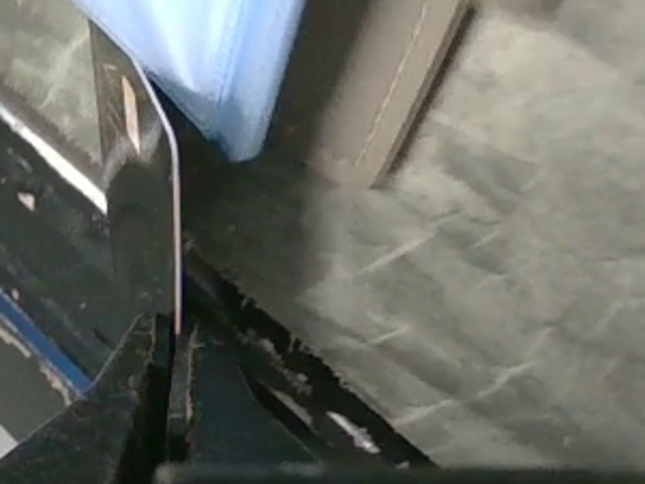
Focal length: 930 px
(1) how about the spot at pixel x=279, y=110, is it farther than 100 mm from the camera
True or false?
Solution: true
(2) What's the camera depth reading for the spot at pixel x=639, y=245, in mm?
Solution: I'd estimate 116 mm.
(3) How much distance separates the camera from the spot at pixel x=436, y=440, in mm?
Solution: 157 mm from the camera.
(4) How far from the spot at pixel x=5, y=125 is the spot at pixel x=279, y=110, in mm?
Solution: That's roughly 81 mm.
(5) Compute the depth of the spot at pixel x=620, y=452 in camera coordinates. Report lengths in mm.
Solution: 134 mm from the camera.
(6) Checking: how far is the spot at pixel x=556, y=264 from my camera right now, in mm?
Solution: I'd estimate 124 mm.
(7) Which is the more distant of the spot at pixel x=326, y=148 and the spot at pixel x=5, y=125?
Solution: The spot at pixel x=5, y=125, I'd say.
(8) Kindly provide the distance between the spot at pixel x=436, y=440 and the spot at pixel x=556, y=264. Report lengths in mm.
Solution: The distance is about 45 mm.
